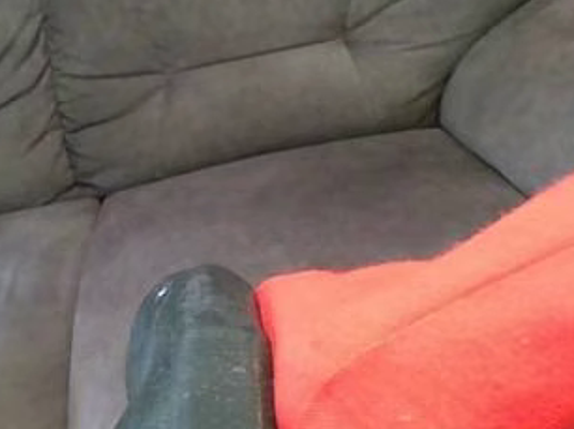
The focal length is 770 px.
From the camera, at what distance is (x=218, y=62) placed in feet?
3.104

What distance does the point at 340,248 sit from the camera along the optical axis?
72.3 centimetres

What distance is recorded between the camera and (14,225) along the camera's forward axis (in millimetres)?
901

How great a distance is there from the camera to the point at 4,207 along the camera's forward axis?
950 millimetres

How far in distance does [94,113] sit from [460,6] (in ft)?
1.541

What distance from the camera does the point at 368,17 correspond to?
954 millimetres

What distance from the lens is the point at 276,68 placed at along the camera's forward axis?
94.8 cm

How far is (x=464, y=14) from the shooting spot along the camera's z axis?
0.960m

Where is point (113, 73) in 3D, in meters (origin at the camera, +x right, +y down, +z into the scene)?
(-0.220, -0.178, 0.947)

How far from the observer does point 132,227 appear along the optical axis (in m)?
0.844

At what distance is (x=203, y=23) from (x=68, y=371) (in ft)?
1.571

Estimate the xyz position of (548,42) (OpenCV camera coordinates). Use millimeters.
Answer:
(284, -189, 875)

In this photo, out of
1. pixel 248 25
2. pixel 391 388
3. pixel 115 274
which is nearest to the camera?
pixel 391 388

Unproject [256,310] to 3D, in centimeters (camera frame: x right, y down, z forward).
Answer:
(-0.4, 1.0, 8.1)

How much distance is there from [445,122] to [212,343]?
923 millimetres

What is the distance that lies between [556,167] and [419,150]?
0.187 metres

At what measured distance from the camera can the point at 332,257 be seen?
709 mm

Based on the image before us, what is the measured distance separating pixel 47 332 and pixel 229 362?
672 millimetres

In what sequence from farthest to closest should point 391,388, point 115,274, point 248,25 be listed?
point 248,25 → point 115,274 → point 391,388

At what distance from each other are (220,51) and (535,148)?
15.25 inches

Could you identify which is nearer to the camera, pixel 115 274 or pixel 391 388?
pixel 391 388

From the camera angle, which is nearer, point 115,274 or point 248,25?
point 115,274
